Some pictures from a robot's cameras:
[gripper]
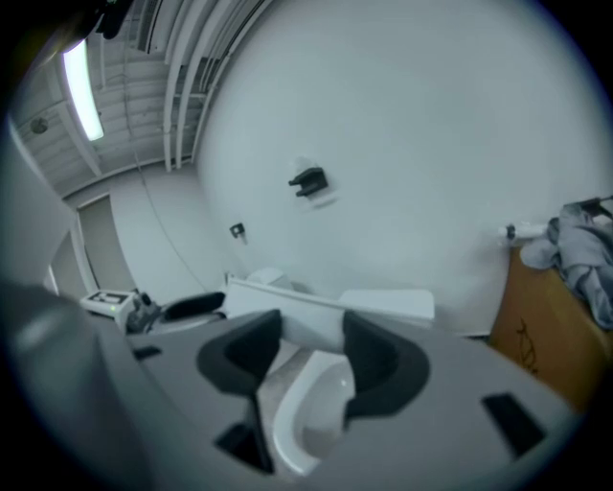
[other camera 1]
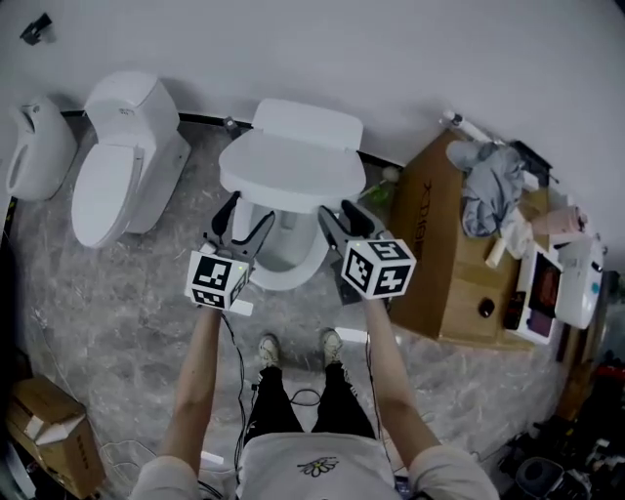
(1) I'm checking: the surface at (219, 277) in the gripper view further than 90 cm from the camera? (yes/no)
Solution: yes
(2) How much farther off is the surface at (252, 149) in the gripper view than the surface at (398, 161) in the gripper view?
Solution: about 48.3 cm
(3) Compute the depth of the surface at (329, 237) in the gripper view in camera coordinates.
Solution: about 80.6 cm
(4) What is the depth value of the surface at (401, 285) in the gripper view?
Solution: about 63.1 cm
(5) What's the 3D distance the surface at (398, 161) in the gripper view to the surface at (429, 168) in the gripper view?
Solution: about 11.6 cm
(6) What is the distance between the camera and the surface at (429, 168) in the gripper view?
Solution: about 39.8 cm
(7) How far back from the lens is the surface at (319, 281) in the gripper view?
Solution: about 101.0 cm
